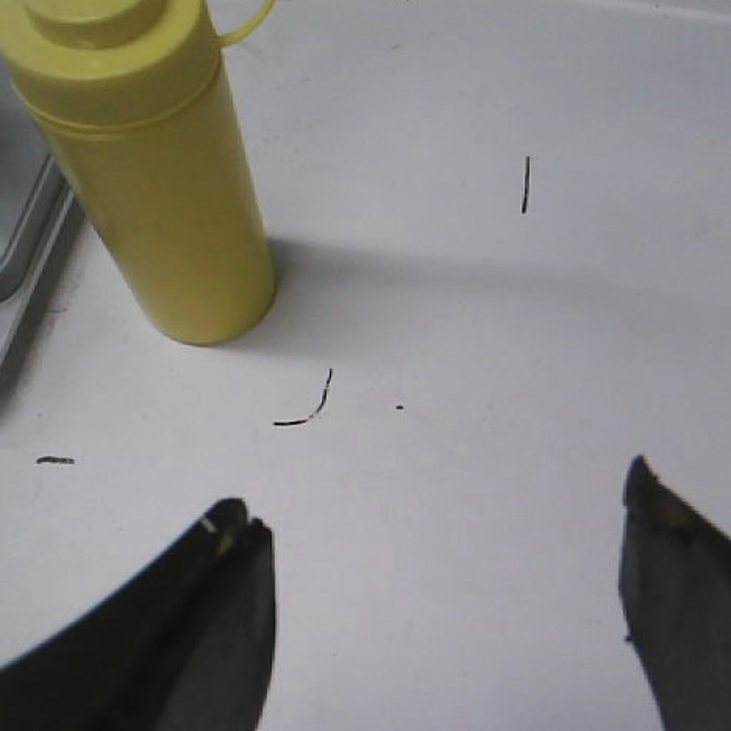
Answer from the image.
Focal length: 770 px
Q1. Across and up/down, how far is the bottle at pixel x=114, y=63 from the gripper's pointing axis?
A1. left by 9.2cm, up by 6.7cm

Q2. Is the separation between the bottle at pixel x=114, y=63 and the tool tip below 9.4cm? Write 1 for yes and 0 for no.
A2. 0

